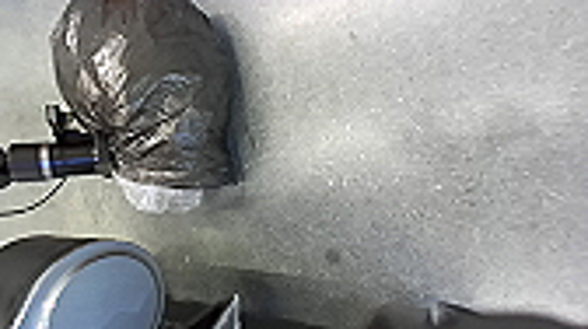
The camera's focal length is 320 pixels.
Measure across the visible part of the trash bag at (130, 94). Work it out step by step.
True size ≈ 23.9 cm
Edges: (64, 94), (225, 94)
Size in pixels = 225 − 64 = 161 px
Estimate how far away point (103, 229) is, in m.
0.810
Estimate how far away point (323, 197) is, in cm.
45.8
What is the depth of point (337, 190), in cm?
44.5
